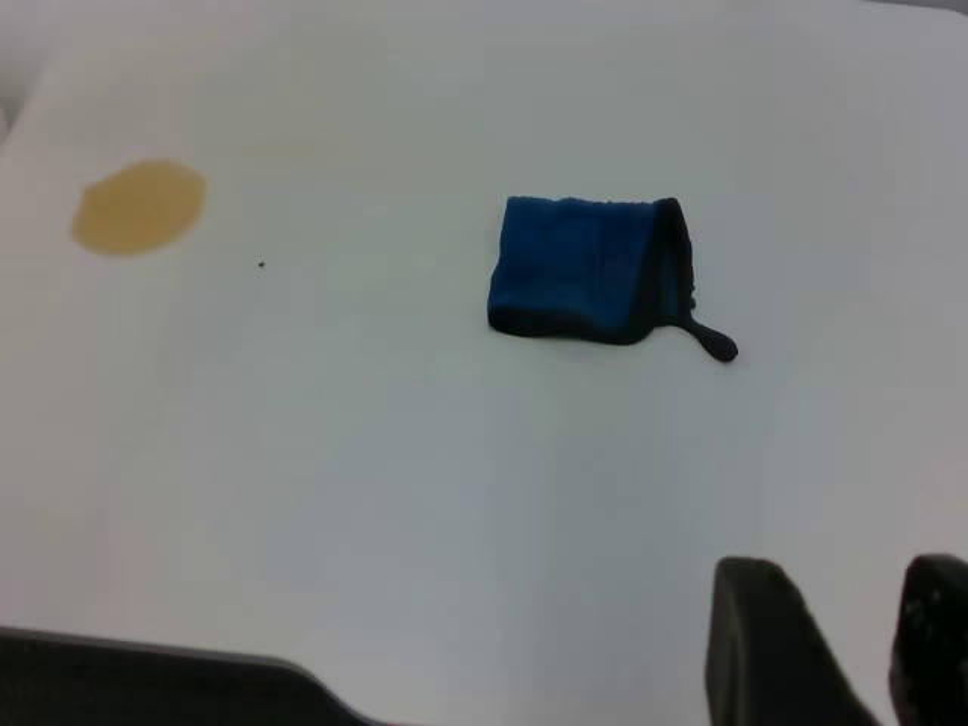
Input: Give your best guess for how wide the stain at (145, 204) is. Report lengths in mm. Just the number.
Output: 90
Input: Depth to the stain at (145, 204), please. Report lengths in mm. Just the number.
Output: 616
